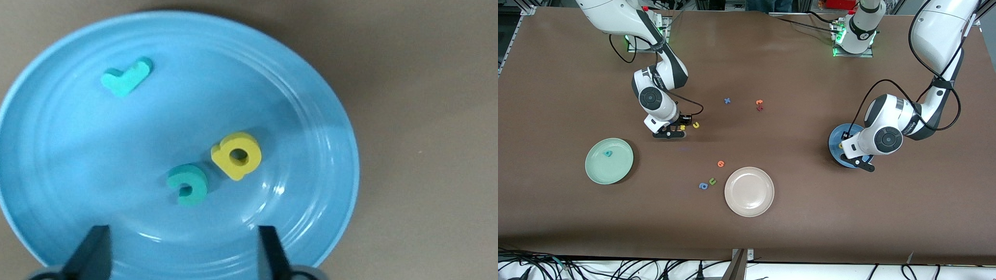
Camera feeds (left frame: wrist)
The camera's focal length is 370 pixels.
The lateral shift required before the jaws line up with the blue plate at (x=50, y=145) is 7.7 centimeters left.
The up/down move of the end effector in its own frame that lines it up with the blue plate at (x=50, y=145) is 3.4 centimeters up.
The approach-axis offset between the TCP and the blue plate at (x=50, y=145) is 4.6 centimeters.
